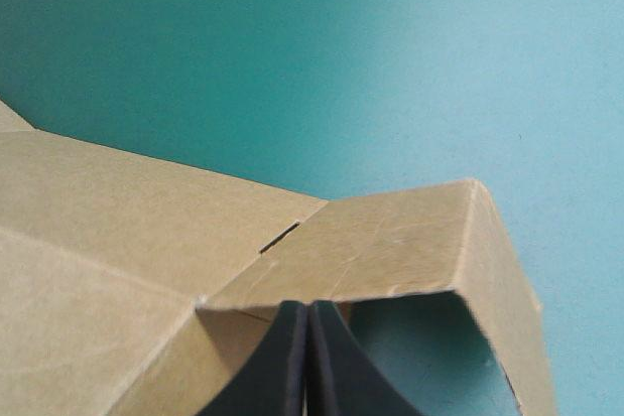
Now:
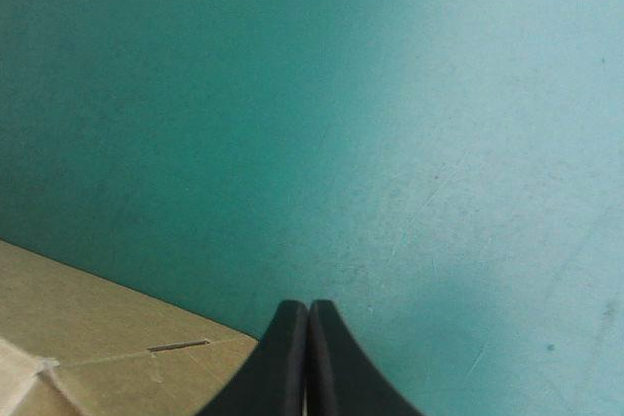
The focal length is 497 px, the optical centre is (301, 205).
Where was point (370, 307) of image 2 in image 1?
hidden
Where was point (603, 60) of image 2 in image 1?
[519, 136]
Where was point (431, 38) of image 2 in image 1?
[390, 113]
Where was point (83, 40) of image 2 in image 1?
[94, 98]
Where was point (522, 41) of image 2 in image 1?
[459, 119]
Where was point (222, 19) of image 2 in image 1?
[219, 88]
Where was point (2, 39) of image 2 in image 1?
[18, 92]
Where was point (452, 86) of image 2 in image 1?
[405, 150]
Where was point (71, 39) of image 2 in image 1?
[83, 96]
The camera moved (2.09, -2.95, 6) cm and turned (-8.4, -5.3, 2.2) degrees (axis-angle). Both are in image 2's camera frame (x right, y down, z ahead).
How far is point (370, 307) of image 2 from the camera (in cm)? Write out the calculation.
Match in image 1: hidden, so can't triangulate
Depth ≈ 31.5 cm
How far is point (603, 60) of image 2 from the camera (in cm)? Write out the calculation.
Match in image 1: (519, 136)
Lens distortion: small
With the camera's turn undone = (519, 136) rotated by (8.4, 5.3, -2.2) degrees = (581, 44)
Shift in x = 581 - 603 = -22 px
Pixels from centre = 581 - 301 = 280 px
Depth = (focal length * move right - pixels from centre * move ahead) / shift = (497 * 2.09 - 280 * 6) / (-22) = (1038.73 - 1680) / (-22) = -641.27 / (-22) = 29.1 cm
